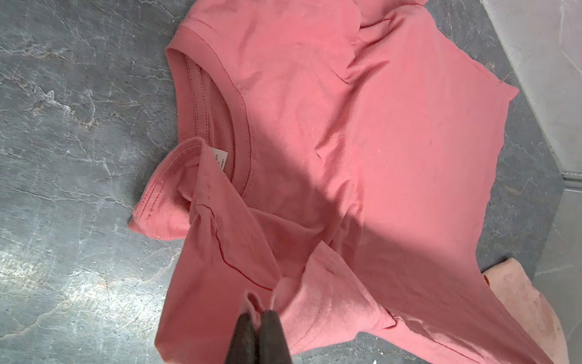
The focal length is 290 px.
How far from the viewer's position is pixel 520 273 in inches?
26.40

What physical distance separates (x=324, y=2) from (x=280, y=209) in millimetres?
214

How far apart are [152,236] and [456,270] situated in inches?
19.04

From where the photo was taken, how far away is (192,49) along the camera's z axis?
0.24 meters

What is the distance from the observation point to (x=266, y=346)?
0.258 ft

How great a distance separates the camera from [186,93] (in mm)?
250

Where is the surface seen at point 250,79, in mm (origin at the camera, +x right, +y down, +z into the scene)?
(-41, -94, 278)

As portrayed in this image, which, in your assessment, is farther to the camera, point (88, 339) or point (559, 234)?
point (559, 234)

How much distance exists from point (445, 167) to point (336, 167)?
0.24 metres

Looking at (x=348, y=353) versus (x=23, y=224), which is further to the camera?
(x=348, y=353)

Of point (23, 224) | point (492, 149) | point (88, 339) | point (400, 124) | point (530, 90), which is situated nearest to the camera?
point (23, 224)

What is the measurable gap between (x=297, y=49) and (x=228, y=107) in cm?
10.0

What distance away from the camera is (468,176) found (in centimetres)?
54.7

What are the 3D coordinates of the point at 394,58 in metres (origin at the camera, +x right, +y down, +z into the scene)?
(0.129, -0.148, 0.380)

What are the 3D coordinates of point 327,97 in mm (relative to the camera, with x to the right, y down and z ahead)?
(40, -92, 339)

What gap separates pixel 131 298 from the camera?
0.25 m

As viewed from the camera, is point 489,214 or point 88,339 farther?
point 489,214

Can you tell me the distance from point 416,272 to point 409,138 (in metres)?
0.18

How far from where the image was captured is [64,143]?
206 millimetres

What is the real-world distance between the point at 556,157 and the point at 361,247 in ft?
2.31

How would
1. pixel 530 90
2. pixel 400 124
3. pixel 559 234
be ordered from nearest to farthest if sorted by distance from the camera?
pixel 400 124 < pixel 530 90 < pixel 559 234

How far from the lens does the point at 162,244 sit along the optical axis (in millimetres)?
261

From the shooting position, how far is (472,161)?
547mm
